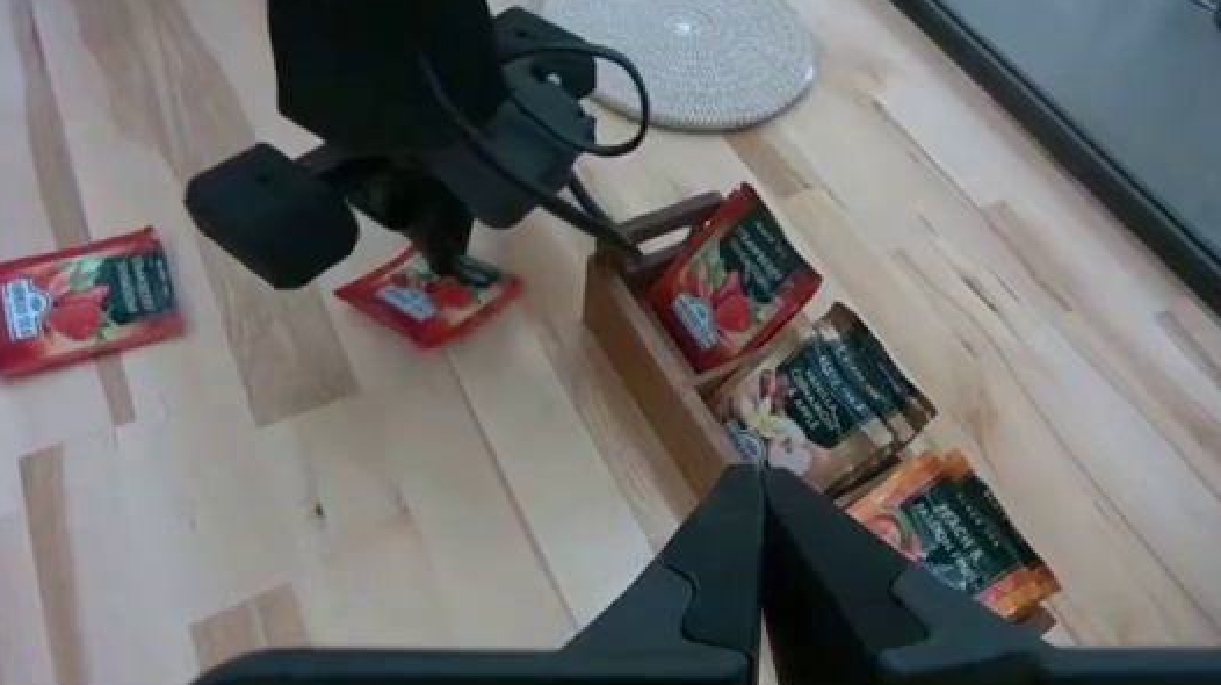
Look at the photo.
Input: If a ripple spread out evenly in all directions from the camera, which object would it pass first, the round woven disc or the red tea sachet at (82,300)?
Output: The red tea sachet
Input: In an unmirrored copy of the camera image, which side of the round woven disc would the red tea sachet at (82,300) appear on: left or right?
Output: Left
Input: Reading the image from its top edge downward, does the round woven disc come before the red tea sachet at (82,300)?
Output: Yes
Input: As the camera sees it, on which side, right or left, is the round woven disc free to be touched without a sideways swipe also catching the red tea sachet at (82,300)?
Output: Right
Input: In a depth map from this camera where larger values mean farther, would the round woven disc have a larger value than the red tea sachet at (82,300)?
Output: Yes
